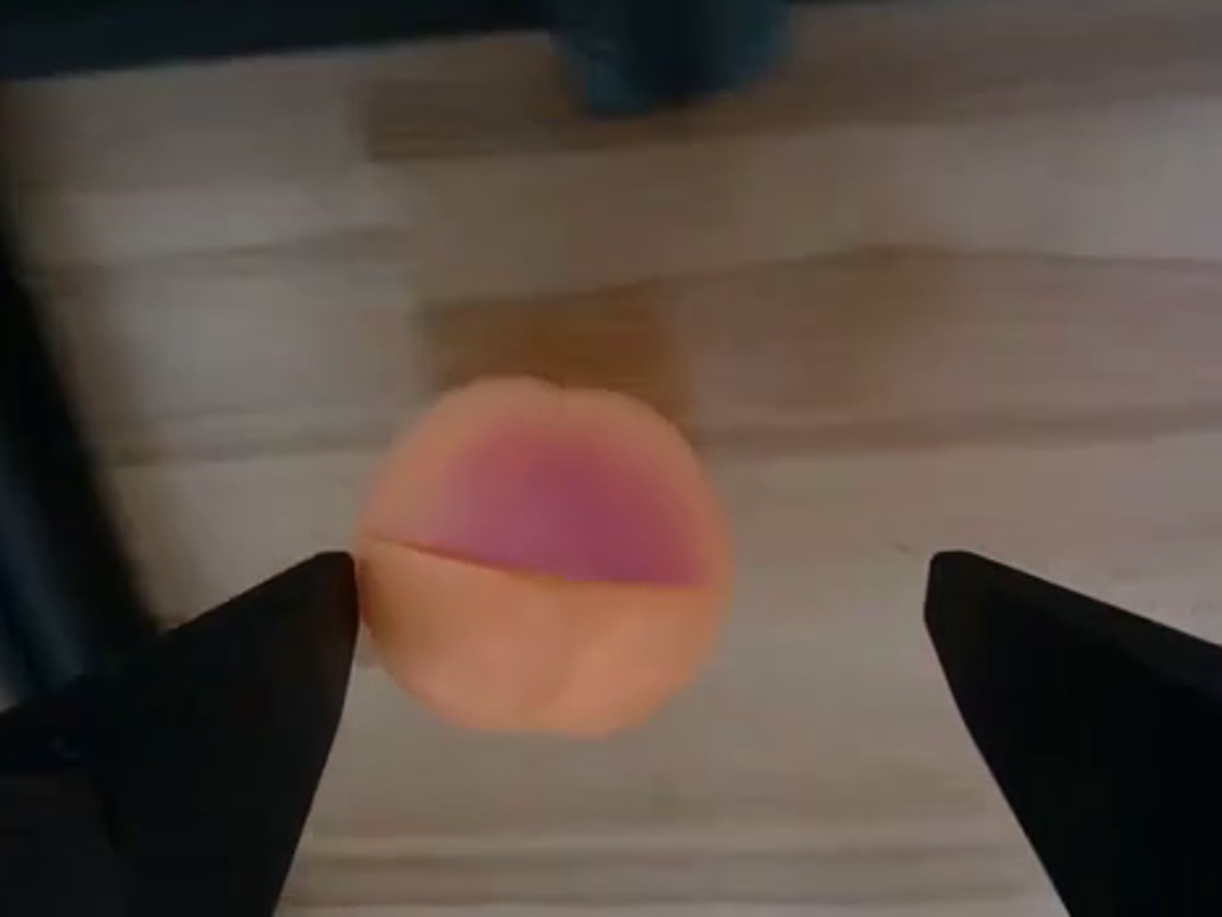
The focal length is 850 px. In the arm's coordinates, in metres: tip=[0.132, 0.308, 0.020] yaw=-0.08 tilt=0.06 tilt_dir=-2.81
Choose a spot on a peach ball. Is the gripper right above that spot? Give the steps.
Peach ball: at (540, 539)
Going straight down, the gripper lands at: (649, 599)
Gap right in the picture ≈ -0.015 m
Gap up in the picture ≈ 0.008 m
Picture right, in the arm's axes = (cos(yaw), sin(yaw)) = (cos(-0.08), sin(-0.08)) = (0.997, -0.080)
Picture up, in the arm's axes = (-sin(yaw), cos(yaw)) = (0.080, 0.997)
Move = gap right × picture right + gap up × picture up = -0.015 × (0.997, -0.080) + 0.008 × (0.080, 0.997) = (-0.014, 0.009) m
Target = tip + move = (0.132, 0.308) + (-0.014, 0.009) = (0.118, 0.317) m
Distance to move = √((-0.014)² + 0.009²) = 0.017 m
Lined up (within 0.02 m)? 0.017 < 0.02, so yes
